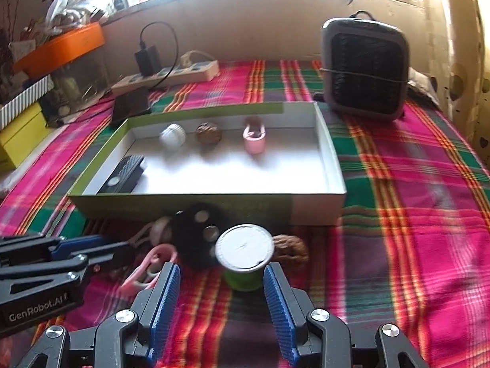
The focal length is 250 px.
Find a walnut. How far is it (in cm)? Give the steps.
Pixel: (290, 251)
Opposite edges: (290, 266), (291, 235)
Apparent size = √((291 - 290)² + (266 - 235)²) = 31 px
True size ≈ 1.9 cm
Distance = focal length · true size / apparent size = 250 · 1.9 / 31 = 15.3 cm
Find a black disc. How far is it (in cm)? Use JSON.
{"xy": [195, 234], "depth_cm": 16.9}
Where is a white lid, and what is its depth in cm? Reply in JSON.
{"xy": [243, 248], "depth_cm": 14.4}
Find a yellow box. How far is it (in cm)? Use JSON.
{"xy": [18, 136], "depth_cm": 38.2}
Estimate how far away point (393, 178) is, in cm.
19.5
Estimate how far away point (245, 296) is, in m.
0.154
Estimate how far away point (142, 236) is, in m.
0.197
